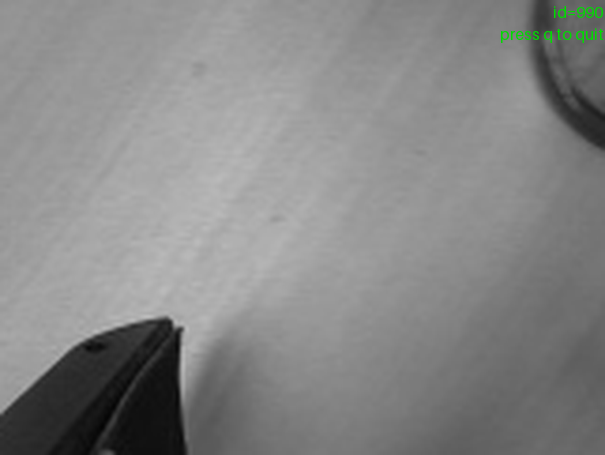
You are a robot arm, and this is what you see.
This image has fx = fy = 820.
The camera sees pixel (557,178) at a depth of 119 mm.
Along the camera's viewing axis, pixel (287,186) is 121 mm out.
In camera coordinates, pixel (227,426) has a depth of 116 mm.
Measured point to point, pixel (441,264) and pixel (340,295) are 15 mm apart.
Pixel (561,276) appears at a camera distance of 117 mm.
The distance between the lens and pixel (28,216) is 122 mm.
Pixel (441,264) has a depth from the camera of 118 mm.
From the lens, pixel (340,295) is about 118 mm away.
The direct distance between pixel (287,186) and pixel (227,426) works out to 36 mm.
